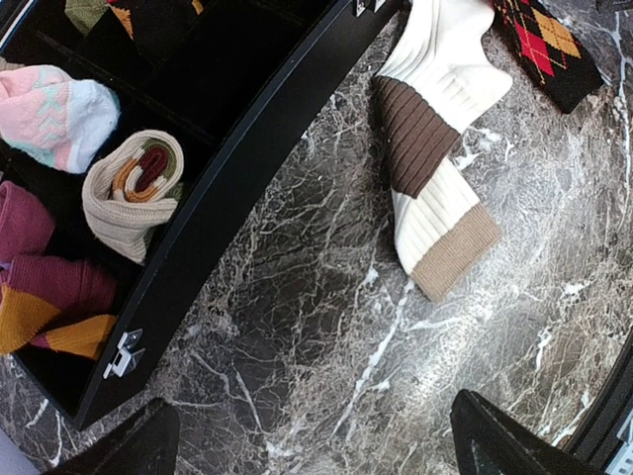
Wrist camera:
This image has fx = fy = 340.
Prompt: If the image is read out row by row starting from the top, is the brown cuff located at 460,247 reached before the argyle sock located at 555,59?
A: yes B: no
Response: B

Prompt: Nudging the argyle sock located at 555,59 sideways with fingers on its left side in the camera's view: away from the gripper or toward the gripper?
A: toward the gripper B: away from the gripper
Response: B

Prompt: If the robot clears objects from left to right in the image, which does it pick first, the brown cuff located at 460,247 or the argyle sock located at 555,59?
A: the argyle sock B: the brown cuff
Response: B

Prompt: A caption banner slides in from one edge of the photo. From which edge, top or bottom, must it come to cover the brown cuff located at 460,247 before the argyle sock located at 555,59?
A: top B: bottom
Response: B

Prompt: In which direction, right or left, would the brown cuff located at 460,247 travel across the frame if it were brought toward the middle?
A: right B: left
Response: B

